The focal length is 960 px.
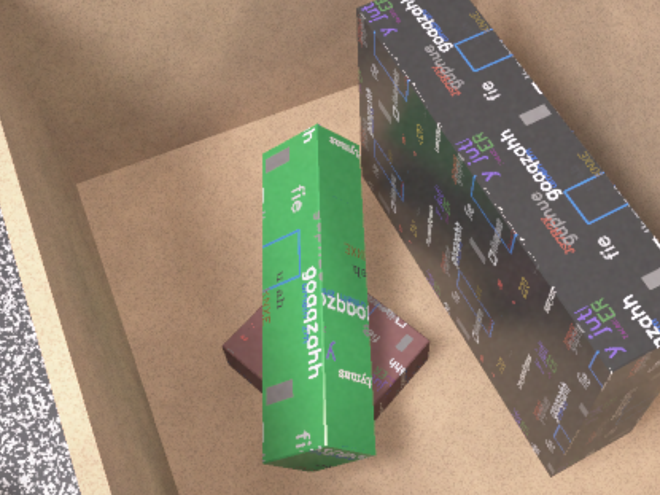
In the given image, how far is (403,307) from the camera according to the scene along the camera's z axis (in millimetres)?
568

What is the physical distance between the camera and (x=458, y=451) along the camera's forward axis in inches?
20.73

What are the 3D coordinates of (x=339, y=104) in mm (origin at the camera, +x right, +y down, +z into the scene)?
(6, -96, 641)

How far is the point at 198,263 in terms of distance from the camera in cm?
58.9

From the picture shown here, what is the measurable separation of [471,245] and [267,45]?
195mm

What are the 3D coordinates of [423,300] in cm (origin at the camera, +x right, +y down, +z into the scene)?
(5.6, 3.1, 57.0)

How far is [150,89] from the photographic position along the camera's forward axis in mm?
572

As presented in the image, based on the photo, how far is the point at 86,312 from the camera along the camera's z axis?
0.42m

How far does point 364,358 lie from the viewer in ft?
1.63

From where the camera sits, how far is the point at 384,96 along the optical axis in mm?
496

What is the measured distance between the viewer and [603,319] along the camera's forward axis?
389mm

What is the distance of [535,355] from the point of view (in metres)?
0.45

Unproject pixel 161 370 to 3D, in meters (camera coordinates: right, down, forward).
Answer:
(-0.096, 0.070, 0.558)
